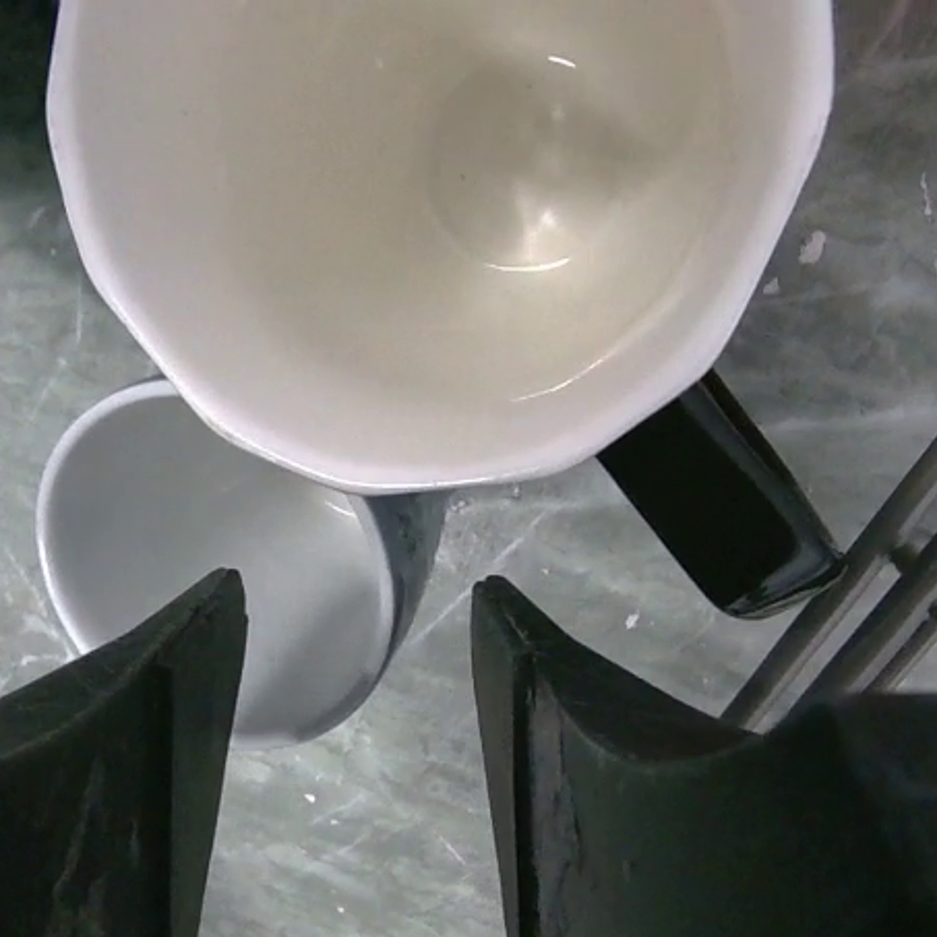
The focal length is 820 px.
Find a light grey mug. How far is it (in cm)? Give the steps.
Location: (152, 505)
Endpoints: (38, 497), (398, 645)
Apparent span = √((398 − 38)² + (645 − 497)²) = 389 px
Physical span ≈ 6.9 cm
Depth = focal length × physical span / apparent span = 820 × 6.9 / 389 = 14.5 cm
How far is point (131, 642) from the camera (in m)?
0.105
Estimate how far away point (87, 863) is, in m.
0.070
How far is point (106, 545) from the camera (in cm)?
15.3
